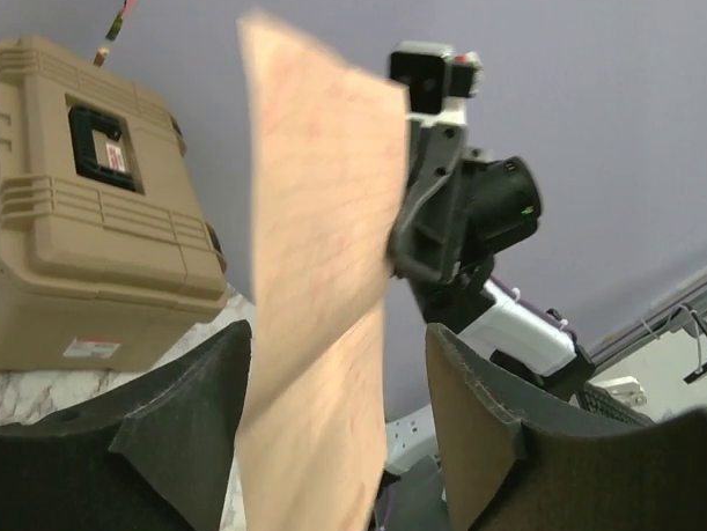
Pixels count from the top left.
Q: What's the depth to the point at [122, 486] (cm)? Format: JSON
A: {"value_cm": 6.6}
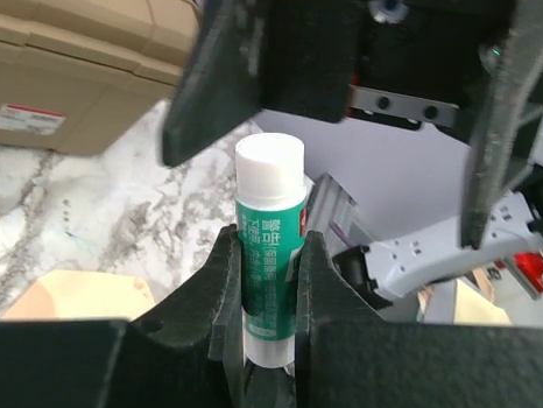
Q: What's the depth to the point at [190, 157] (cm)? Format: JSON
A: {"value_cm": 15.3}
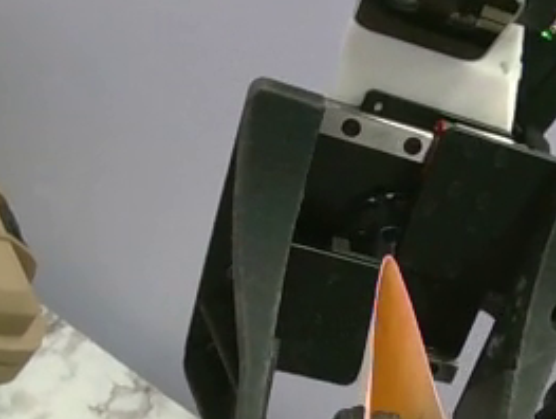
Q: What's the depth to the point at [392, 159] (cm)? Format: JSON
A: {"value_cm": 26.4}
